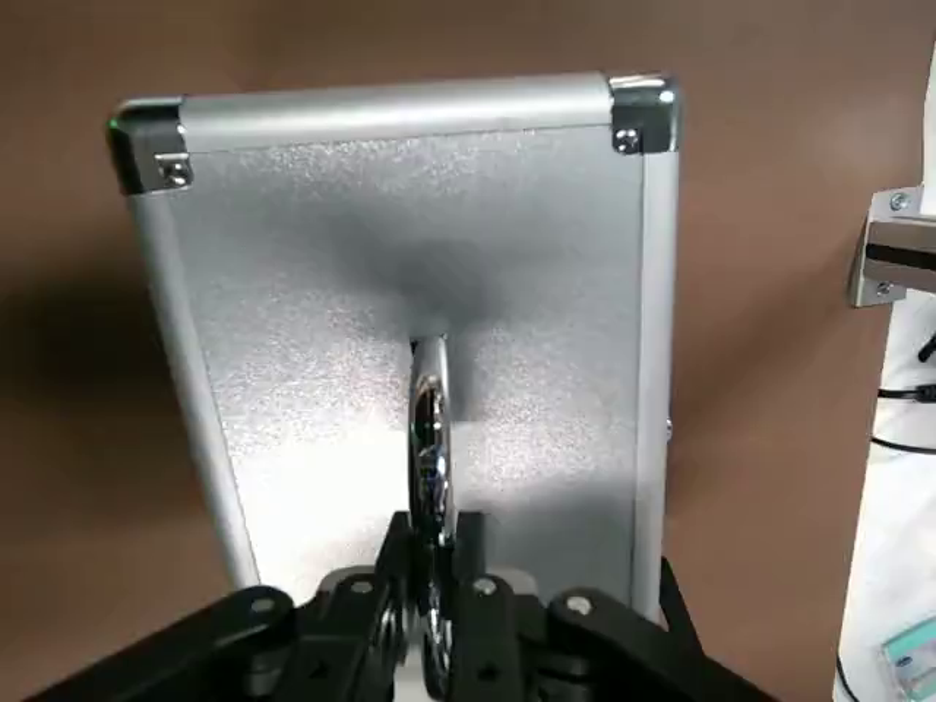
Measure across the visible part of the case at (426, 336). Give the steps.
Physical size ≈ 15.2 cm
Edge pixels: (161, 326), (668, 346)
Size in pixels = √((668 - 161)² + (346 - 326)²) = 507 px
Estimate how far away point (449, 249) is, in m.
0.165
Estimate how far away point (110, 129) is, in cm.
14.1
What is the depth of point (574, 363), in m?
0.178
